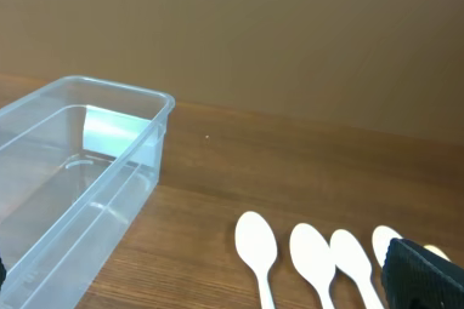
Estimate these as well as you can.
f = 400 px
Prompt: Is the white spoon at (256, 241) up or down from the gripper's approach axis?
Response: down

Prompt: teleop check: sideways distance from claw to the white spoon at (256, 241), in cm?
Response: 5.8 right

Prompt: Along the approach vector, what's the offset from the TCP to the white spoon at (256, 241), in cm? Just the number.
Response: 20.6

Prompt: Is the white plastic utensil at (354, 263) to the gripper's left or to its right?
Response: right

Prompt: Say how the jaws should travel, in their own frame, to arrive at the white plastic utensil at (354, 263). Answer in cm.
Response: 14.0 right, then 19.2 down, then 18.5 forward

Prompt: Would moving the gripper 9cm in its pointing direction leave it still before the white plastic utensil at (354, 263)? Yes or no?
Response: yes

